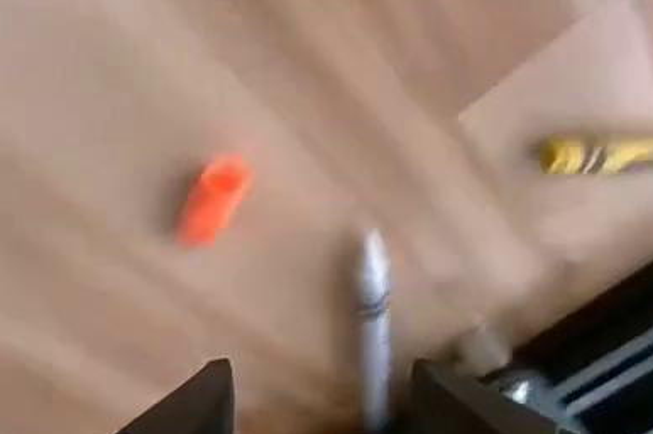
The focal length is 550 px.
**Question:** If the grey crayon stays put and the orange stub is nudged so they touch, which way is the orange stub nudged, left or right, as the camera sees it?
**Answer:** right

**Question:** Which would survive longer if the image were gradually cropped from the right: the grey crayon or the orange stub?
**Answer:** the orange stub

